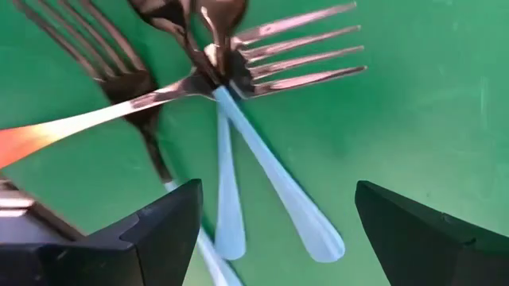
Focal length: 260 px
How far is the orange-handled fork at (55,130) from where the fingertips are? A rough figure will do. 0.13 meters
